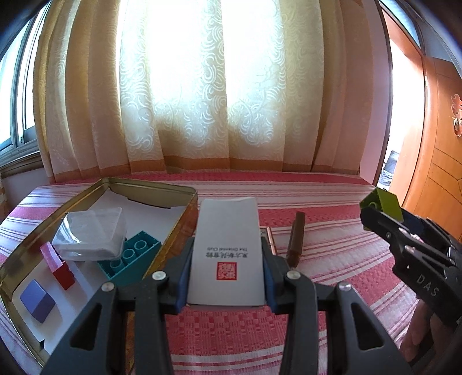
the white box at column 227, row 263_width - 4.0 cm
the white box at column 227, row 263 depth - 9.2 cm
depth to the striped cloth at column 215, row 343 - 11.5 cm
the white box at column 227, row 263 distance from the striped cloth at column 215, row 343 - 9.4 cm
